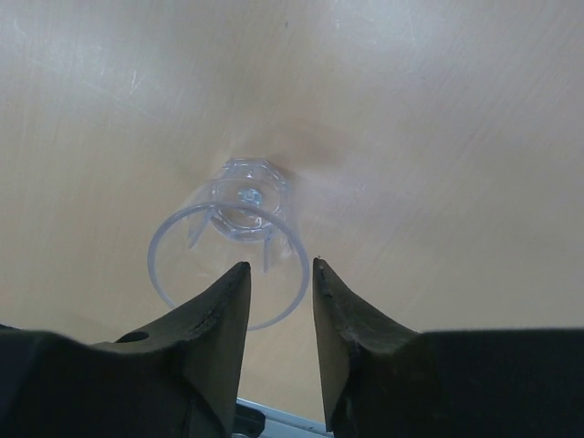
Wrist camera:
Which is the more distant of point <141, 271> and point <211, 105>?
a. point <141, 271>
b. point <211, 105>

a.

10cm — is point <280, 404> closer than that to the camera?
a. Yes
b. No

b.

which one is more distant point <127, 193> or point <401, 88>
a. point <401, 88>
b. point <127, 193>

b.

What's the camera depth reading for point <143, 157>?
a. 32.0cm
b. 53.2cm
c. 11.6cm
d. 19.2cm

d.

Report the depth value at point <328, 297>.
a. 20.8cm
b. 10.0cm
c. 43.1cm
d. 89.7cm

b.

